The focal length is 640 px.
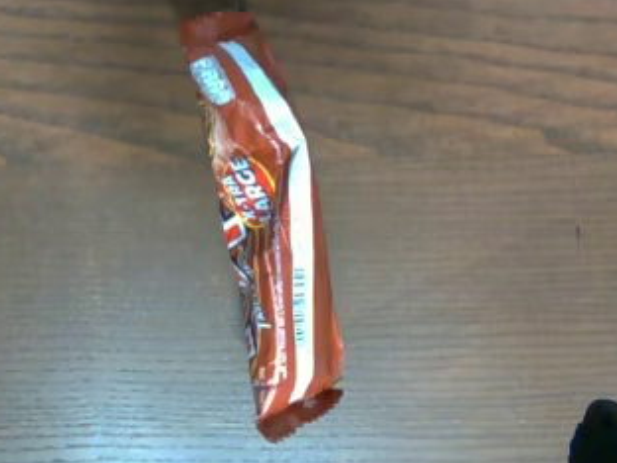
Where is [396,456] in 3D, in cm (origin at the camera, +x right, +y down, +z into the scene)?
(3.8, 10.0, 29.2)

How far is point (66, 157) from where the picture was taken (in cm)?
26.9

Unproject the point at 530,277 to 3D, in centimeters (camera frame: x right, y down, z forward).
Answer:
(10.1, 2.1, 30.2)

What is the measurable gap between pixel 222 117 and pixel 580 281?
181mm

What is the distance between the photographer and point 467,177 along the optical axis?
0.298m

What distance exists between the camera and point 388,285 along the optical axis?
0.292 metres

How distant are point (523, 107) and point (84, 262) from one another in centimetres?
21.0

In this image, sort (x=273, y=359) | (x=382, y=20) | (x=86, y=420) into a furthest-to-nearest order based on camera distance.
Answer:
(x=382, y=20)
(x=86, y=420)
(x=273, y=359)

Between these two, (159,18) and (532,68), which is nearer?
(159,18)

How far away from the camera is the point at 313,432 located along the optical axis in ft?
0.937

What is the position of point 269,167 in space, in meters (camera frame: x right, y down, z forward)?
(-0.016, -0.026, 0.256)

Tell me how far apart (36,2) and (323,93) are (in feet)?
0.430

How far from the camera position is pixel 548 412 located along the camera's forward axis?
30.3cm

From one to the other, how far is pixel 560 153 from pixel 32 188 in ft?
0.782

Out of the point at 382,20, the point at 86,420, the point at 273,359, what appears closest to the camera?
the point at 273,359

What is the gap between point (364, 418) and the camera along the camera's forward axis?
0.290m

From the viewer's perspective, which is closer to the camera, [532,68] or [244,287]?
[244,287]

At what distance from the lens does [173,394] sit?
0.276 m

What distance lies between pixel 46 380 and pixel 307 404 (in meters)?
0.111

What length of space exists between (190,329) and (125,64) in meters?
0.119

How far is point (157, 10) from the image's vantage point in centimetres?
27.5

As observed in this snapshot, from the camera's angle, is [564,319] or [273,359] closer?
[273,359]

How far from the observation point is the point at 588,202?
307mm
